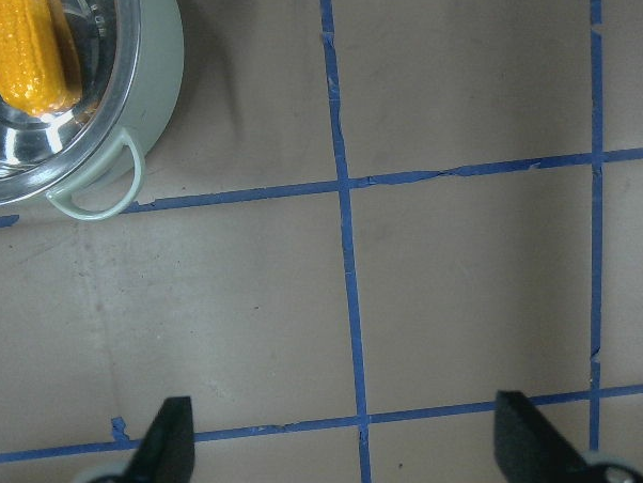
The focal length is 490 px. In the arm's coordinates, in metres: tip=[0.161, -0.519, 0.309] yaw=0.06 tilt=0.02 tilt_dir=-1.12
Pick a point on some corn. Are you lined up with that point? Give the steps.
Corn: pixel (27, 44)
Going straight down, the gripper lands at: (314, 251)
Gap right in the image ≈ -0.201 m
Gap up in the image ≈ 0.167 m
Image right, in the arm's axes = (cos(yaw), sin(yaw)) = (cos(0.06), sin(0.06)) = (0.998, 0.060)
Image up, in the arm's axes = (-sin(yaw), cos(yaw)) = (-0.060, 0.998)
Move = gap right × image right + gap up × image up = -0.201 × (0.998, 0.060) + 0.167 × (-0.060, 0.998) = (-0.211, 0.155) m
Target = tip + move = (0.161, -0.519) + (-0.211, 0.155) = (-0.050, -0.364) m
Length of the move = √((-0.211)² + 0.155²) = 0.262 m
Lined up (within 0.02 m)? 0.262 ≥ 0.02, so no
